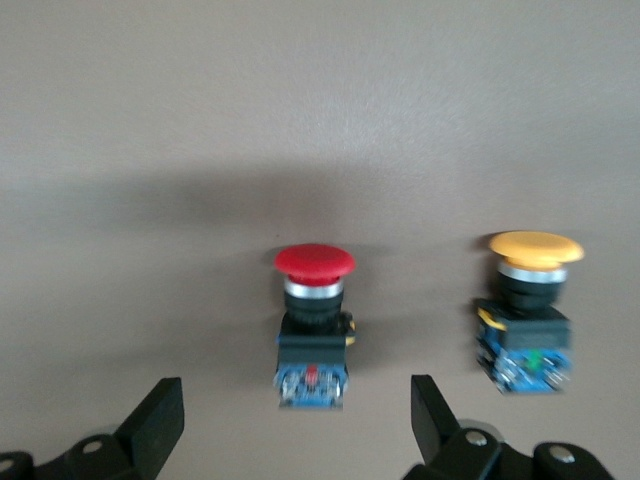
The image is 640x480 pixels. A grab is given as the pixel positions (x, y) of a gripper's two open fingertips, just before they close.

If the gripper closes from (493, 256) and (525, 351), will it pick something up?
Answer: No

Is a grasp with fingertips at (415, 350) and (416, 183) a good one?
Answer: No

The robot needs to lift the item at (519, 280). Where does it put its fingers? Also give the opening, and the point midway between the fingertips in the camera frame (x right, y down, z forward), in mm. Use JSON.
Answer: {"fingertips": [[455, 308], [564, 302]], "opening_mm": 59, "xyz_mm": [100, 34, 204]}

